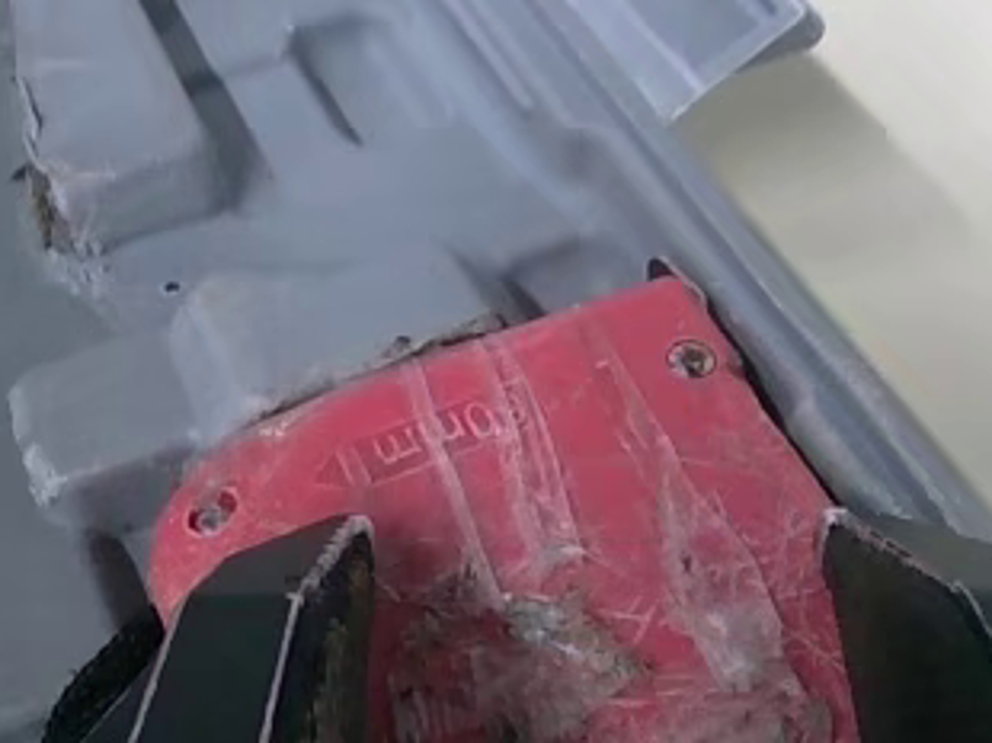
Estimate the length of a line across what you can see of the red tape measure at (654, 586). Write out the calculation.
True span ≈ 4.3 cm
Opposite edges: (372, 742), (823, 493)
Span in the image = sqrt((823 - 372)^2 + (742 - 493)^2) = 515 px
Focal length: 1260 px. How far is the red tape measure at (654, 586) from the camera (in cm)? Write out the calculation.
Depth = focal length * true span / span in the image = 1260 * 4.3 / 515 = 10.5 cm
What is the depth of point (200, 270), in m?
0.132
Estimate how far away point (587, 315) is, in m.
0.115
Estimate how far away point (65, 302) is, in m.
0.130
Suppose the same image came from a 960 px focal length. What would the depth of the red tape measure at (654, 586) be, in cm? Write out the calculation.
Depth = focal length * true span / span in the image = 960 * 4.3 / 515 = 8.0 cm
